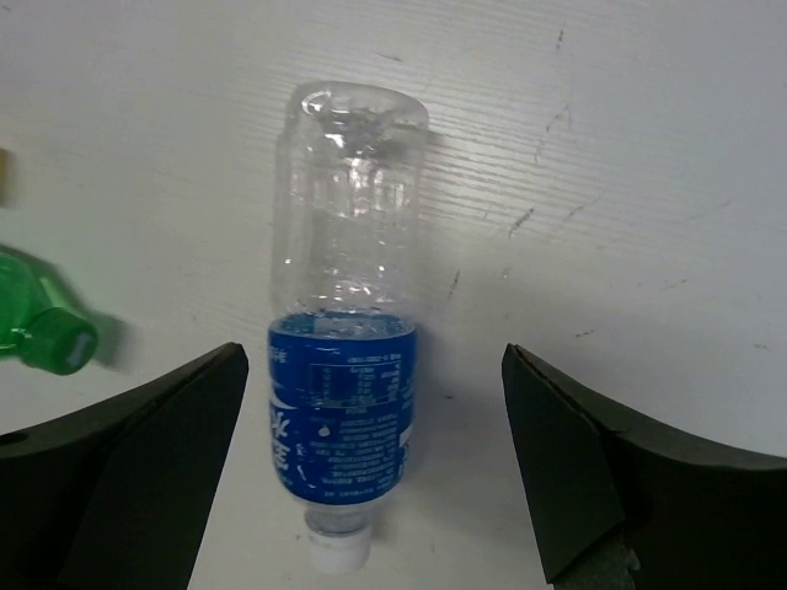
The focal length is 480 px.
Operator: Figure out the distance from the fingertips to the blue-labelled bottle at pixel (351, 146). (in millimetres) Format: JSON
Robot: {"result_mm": 125}
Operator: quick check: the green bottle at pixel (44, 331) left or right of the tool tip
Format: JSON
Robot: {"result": "left"}
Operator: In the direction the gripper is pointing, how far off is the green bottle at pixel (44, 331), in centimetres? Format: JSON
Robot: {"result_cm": 5.4}
